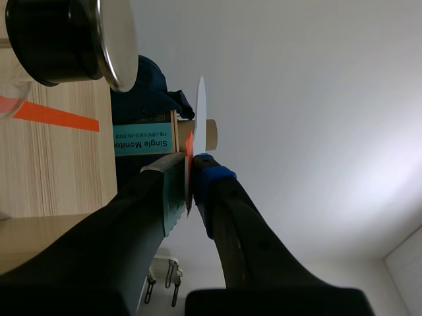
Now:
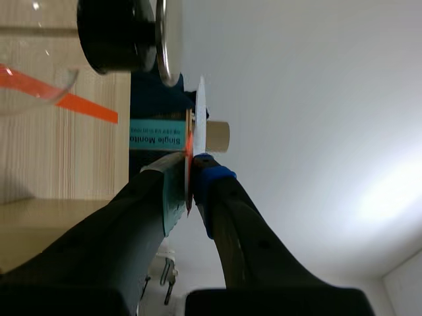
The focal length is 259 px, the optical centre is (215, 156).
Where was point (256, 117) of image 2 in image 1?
[245, 111]
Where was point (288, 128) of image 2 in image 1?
[278, 119]
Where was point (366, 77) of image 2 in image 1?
[351, 62]
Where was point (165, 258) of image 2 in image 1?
[168, 260]
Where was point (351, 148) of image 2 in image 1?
[342, 134]
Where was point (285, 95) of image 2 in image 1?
[271, 87]
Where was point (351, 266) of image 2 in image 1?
[353, 250]
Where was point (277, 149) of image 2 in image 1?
[269, 142]
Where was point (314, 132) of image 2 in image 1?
[304, 121]
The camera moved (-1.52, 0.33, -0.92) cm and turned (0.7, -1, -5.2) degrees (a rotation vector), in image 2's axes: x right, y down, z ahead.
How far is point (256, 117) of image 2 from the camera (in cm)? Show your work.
In image 1: (245, 111)
Lens distortion: small
Corrected for the turn = (245, 111) rotated by (-0.7, 1, 5.2) degrees = (253, 117)
Parallax in x = 253 - 256 = -3 px, too small to triangulate
Estimated depth ~ 107.8 cm
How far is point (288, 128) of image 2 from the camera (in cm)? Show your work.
In image 1: (278, 119)
Lens distortion: small
Corrected for the turn = (278, 119) rotated by (-0.7, 1, 5.2) degrees = (286, 128)
Parallax in x = 286 - 288 = -2 px, too small to triangulate
Estimated depth ~ 111.7 cm
